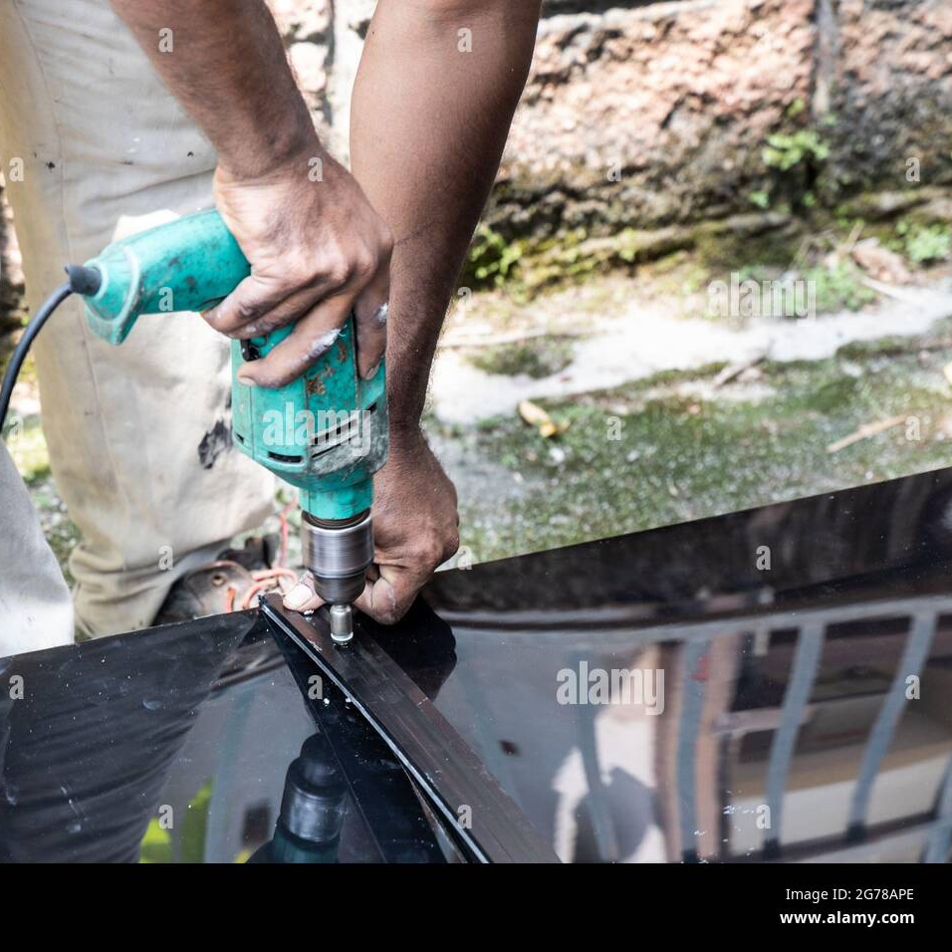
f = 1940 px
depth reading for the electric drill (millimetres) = 1189
